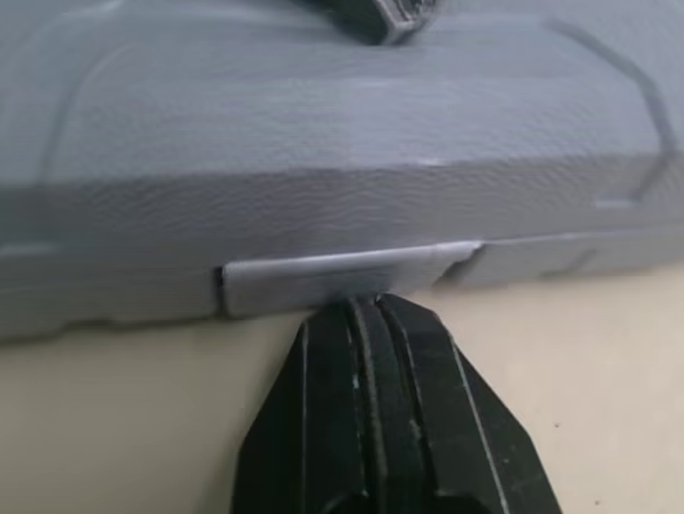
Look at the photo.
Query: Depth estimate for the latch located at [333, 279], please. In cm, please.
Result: 8 cm
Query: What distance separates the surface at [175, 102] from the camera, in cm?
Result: 6 cm
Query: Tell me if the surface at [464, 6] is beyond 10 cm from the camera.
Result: nope
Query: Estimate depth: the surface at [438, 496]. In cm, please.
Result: 5 cm
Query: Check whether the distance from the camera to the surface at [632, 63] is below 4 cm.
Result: nope
